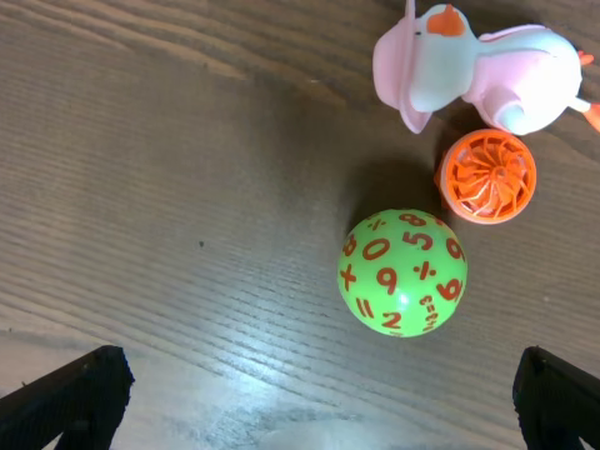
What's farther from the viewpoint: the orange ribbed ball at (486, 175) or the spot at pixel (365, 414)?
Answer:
the spot at pixel (365, 414)
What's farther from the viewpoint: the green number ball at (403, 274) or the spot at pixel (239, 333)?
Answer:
the spot at pixel (239, 333)
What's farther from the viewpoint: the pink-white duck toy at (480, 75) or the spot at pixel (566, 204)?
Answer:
the spot at pixel (566, 204)
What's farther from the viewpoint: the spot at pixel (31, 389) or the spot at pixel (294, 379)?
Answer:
the spot at pixel (294, 379)
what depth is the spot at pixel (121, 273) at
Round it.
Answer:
0.25m
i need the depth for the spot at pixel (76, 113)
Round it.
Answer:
0.25m
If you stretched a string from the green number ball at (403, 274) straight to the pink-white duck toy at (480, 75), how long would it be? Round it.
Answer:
0.11m
